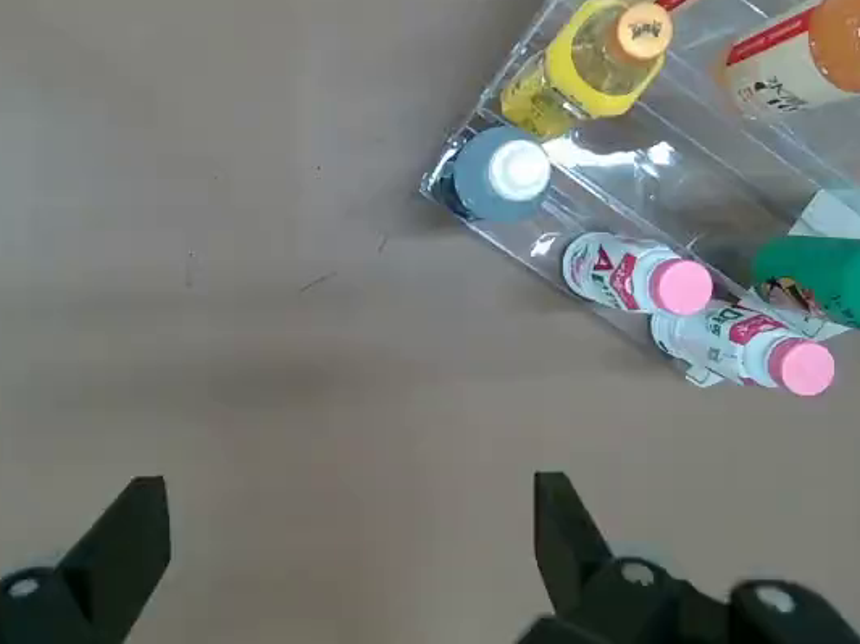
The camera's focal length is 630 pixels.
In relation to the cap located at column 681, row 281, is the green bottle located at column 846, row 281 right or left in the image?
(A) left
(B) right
B
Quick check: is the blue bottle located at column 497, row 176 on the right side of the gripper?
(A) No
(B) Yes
B
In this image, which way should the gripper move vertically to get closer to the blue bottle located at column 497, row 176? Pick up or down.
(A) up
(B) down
A
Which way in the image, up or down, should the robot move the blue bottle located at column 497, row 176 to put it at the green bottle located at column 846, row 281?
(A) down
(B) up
A
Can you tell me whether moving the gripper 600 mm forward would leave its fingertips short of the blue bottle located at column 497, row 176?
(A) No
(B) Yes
A
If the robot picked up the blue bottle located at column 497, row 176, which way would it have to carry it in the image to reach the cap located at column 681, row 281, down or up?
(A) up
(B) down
B
